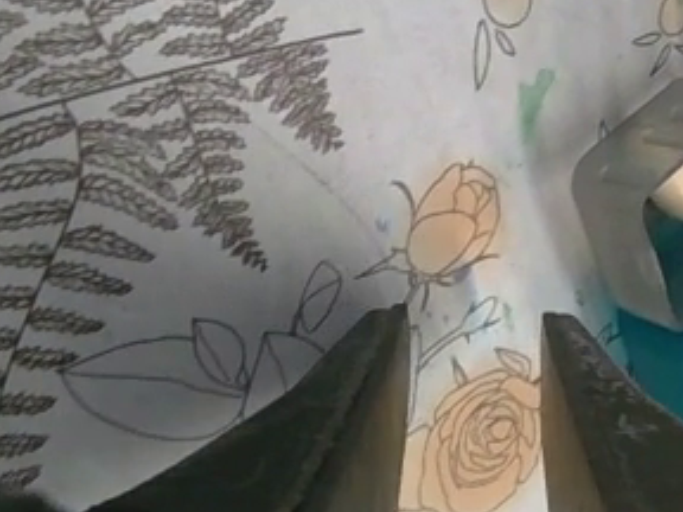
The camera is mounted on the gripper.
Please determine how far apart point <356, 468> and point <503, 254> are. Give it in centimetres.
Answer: It's about 7.7 centimetres.
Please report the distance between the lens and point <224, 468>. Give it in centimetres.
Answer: It's about 8.9 centimetres away.
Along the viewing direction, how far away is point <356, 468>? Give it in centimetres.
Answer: It's about 9.3 centimetres away.
